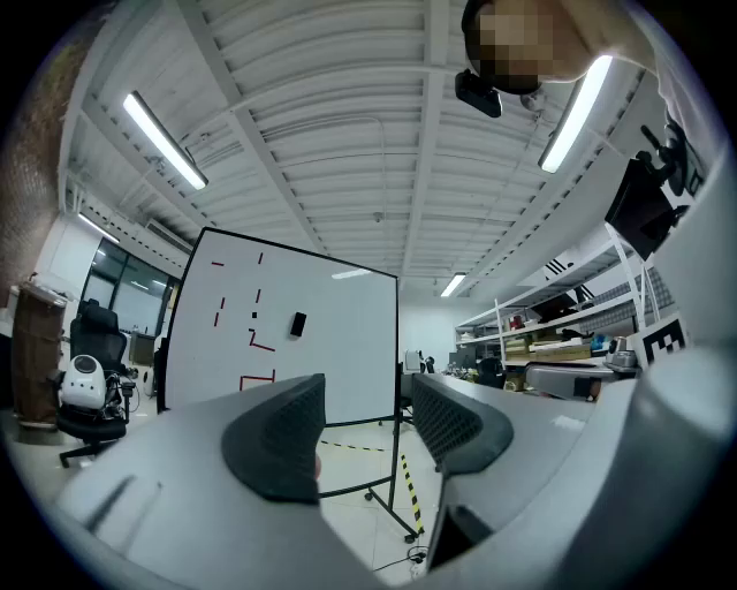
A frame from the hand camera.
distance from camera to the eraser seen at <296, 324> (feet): 2.6
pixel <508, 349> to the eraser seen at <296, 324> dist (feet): 9.6
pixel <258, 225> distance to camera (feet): 8.1
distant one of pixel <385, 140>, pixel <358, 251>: pixel <358, 251>
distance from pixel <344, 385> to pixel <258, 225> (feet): 9.3
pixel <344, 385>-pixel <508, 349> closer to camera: pixel <344, 385>
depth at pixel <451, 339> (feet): 13.9
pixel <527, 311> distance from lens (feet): 8.0
